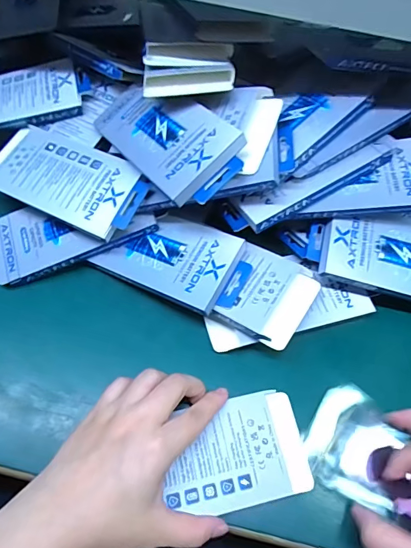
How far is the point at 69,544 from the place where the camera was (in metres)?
0.238

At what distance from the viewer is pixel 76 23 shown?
1.504 ft

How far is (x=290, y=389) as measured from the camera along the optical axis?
0.359 m

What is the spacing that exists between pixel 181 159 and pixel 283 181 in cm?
9.7

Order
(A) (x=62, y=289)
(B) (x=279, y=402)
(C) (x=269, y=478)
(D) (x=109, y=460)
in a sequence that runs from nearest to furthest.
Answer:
(D) (x=109, y=460) → (C) (x=269, y=478) → (B) (x=279, y=402) → (A) (x=62, y=289)

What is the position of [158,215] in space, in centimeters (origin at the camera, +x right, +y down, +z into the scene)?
(-4.6, -5.7, 39.3)

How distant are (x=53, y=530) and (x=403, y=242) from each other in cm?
35.5

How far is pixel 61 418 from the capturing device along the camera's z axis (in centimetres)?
32.6

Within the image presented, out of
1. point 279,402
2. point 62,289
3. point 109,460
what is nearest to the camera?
point 109,460

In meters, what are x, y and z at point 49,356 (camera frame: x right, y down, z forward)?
(-0.135, 0.071, 0.346)

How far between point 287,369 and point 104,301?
0.584 ft

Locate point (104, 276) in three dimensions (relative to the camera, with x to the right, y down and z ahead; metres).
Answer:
(-0.094, 0.002, 0.373)

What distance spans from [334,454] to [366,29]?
329mm

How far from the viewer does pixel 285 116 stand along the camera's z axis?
372 mm

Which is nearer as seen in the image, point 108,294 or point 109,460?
point 109,460

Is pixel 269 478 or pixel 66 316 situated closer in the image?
pixel 269 478

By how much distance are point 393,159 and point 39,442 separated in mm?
391

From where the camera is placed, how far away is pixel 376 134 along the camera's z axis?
0.365m

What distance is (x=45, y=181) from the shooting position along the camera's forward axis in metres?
0.371

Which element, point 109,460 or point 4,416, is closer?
point 109,460

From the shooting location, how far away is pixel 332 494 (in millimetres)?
311

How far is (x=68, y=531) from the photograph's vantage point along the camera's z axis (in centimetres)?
23.7

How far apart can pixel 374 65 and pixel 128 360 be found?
0.339 metres
